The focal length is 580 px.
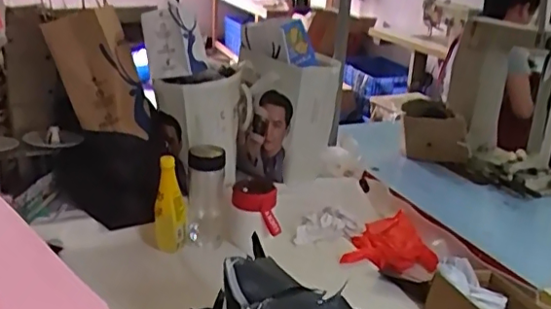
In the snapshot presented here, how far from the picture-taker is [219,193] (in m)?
1.243

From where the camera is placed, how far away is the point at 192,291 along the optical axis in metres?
1.149

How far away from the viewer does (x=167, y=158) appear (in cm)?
114.0

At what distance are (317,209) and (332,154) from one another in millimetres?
158

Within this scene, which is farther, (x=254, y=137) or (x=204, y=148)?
(x=254, y=137)

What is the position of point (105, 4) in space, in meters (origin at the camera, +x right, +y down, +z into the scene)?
(-0.370, -0.328, 1.260)

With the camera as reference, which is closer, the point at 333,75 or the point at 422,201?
the point at 333,75

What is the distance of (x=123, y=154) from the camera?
1.177 meters

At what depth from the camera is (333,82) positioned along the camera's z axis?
1.288m

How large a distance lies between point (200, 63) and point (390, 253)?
0.587 metres

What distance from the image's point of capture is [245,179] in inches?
56.16

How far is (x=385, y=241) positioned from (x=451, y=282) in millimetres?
227

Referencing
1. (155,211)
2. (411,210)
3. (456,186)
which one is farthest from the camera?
(456,186)

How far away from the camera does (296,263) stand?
1224 millimetres

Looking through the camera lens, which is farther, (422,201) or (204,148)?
(422,201)

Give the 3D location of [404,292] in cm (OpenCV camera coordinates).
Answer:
(25.0, 26.9, 112.2)

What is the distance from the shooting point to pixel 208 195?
4.092 feet

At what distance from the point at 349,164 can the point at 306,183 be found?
0.124 meters

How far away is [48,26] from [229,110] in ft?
1.325

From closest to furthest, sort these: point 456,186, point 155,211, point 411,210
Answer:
point 155,211 → point 411,210 → point 456,186

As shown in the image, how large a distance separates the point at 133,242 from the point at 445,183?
2.700 ft

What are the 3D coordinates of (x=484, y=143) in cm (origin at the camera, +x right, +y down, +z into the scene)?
(56.7, -3.0, 157.1)

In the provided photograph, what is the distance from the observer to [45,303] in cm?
31.1
